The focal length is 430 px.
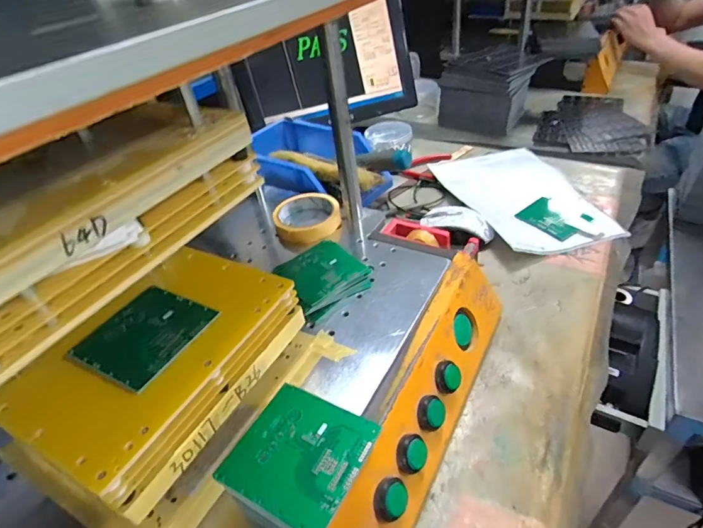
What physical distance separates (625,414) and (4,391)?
0.69 metres

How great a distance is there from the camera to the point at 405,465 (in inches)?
14.28

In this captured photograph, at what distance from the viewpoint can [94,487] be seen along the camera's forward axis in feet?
0.87

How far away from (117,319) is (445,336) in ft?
0.98

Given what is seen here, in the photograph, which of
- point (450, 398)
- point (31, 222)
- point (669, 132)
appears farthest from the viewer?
point (669, 132)

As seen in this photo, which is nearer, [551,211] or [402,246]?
[402,246]

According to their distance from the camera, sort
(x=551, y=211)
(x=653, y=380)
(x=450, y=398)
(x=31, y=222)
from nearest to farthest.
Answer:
(x=31, y=222) → (x=450, y=398) → (x=653, y=380) → (x=551, y=211)

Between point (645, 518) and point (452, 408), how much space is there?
3.273 ft

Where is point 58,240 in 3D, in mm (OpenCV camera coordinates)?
(-136, -11, 211)

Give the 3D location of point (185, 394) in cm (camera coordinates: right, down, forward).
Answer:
(-11.7, 9.3, 31.4)

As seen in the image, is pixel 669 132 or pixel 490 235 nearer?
pixel 490 235

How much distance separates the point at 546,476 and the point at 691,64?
1.17 meters

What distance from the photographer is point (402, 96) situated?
893 mm

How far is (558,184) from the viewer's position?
2.419 ft

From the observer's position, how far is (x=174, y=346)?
13.27 inches

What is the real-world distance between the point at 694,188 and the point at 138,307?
0.87 meters

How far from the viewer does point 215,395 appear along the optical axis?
332 millimetres

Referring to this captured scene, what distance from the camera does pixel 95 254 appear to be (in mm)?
227

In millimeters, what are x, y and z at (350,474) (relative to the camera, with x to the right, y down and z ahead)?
(0, 140, 286)

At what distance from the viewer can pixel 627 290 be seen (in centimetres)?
72.9

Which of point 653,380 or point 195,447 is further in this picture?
point 653,380

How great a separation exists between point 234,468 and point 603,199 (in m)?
0.69

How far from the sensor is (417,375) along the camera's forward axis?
0.41 metres
